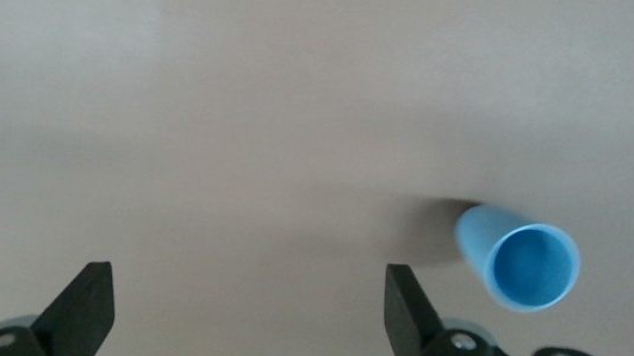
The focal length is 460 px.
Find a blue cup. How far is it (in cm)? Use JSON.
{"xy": [527, 261], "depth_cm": 44.3}
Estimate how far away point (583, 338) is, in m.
0.502
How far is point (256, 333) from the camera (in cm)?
50.4
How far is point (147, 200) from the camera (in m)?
0.491
